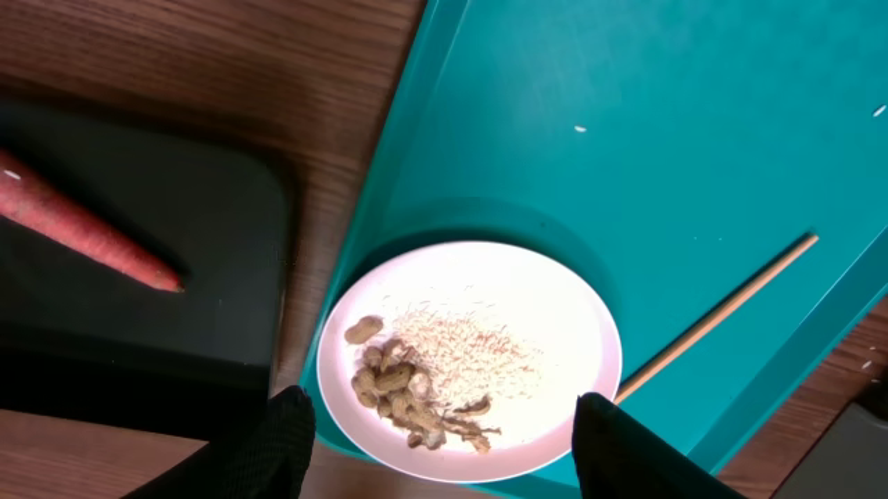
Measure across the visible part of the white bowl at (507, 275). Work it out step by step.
True span ≈ 18.4 cm
Edge pixels: (318, 361), (620, 361)
Apparent span = 620 − 318 = 302 px
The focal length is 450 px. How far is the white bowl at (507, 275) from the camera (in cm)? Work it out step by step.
Depth = focal length × true span / apparent span = 450 × 18.4 / 302 = 27.4 cm
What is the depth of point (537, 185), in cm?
24.6
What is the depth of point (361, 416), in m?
0.297
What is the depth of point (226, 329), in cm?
28.6
